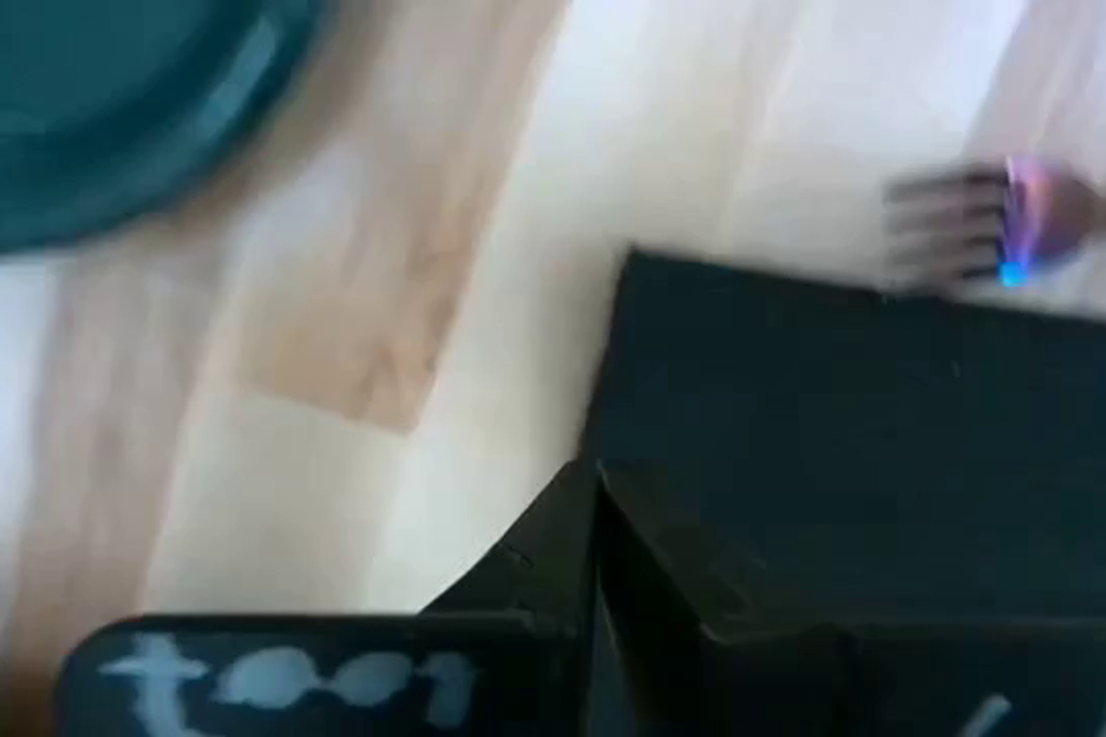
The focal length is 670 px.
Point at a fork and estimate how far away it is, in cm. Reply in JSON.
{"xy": [994, 222], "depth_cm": 14.5}
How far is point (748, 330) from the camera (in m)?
0.14
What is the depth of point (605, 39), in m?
0.13
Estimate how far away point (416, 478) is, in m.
0.14
